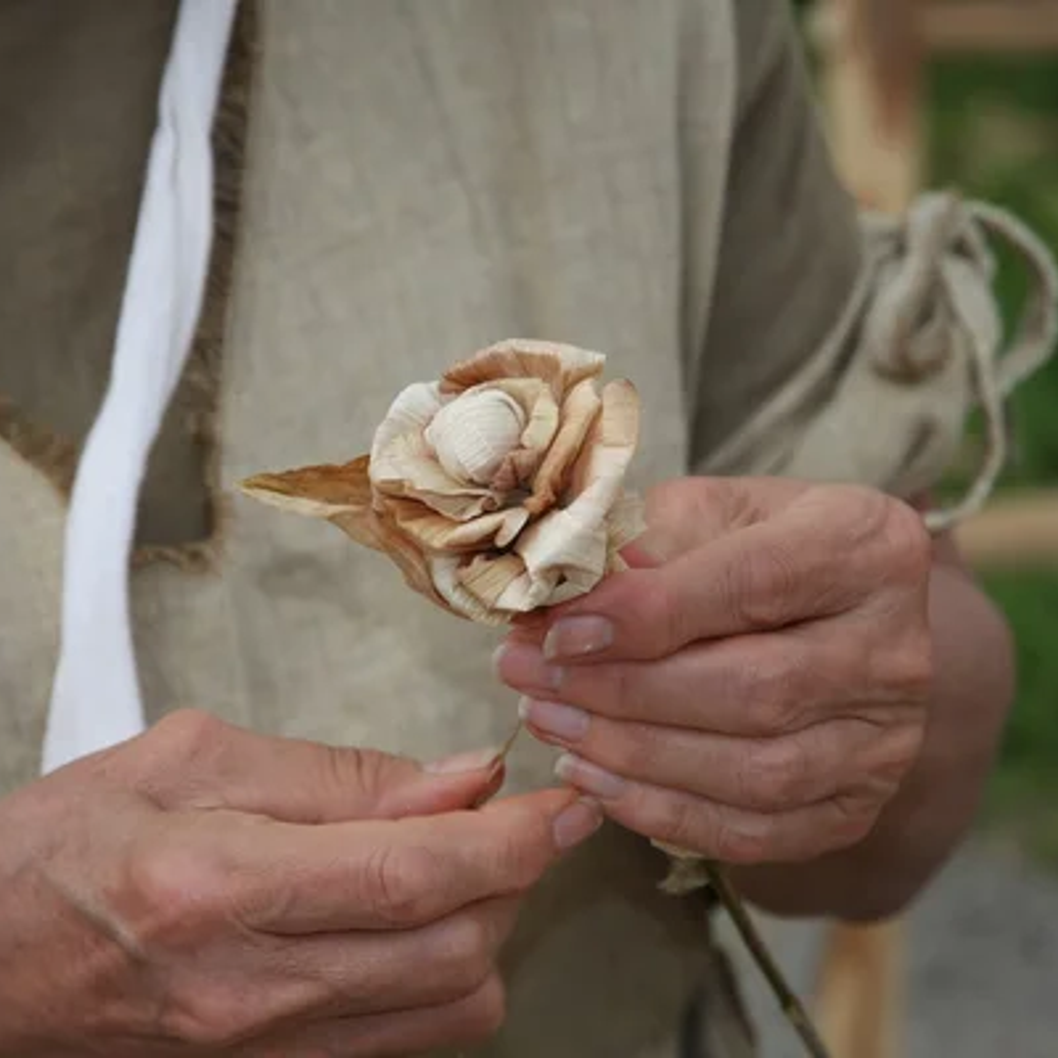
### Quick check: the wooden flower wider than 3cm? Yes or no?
Yes

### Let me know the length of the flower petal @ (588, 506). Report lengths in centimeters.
5.6cm

